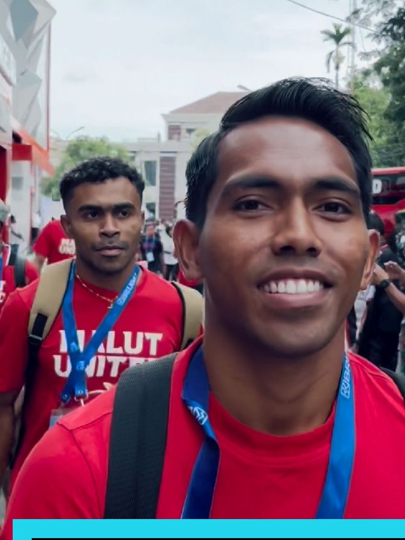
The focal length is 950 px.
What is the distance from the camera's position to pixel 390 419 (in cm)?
166

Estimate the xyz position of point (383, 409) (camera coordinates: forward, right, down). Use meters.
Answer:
(1.67, 0.32, 0.25)

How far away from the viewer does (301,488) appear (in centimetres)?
156

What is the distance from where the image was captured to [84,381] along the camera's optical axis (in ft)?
11.2

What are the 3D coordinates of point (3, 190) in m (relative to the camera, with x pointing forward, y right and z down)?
(16.81, -3.48, -1.39)

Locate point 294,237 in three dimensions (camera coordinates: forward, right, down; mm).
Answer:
(1527, 147, -51)

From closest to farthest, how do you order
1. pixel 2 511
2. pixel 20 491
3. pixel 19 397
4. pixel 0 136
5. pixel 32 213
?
pixel 20 491 < pixel 19 397 < pixel 2 511 < pixel 0 136 < pixel 32 213

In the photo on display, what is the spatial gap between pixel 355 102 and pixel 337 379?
52 cm

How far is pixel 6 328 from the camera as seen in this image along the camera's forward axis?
351 centimetres

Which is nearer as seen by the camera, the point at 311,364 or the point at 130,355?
the point at 311,364

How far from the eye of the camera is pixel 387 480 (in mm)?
1570

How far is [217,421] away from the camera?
5.32 feet

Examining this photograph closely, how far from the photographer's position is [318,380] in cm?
165

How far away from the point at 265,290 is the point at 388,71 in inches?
1272

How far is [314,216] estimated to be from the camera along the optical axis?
1.58 m

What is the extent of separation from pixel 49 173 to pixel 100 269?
95.9 ft

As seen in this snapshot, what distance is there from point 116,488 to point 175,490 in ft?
0.37

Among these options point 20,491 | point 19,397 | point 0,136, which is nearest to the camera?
point 20,491

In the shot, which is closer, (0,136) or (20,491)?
(20,491)

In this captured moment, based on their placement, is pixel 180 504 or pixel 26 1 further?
pixel 26 1

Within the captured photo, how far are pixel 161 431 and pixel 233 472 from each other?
145mm

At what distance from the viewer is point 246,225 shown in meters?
1.56

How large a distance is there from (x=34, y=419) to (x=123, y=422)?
6.78ft
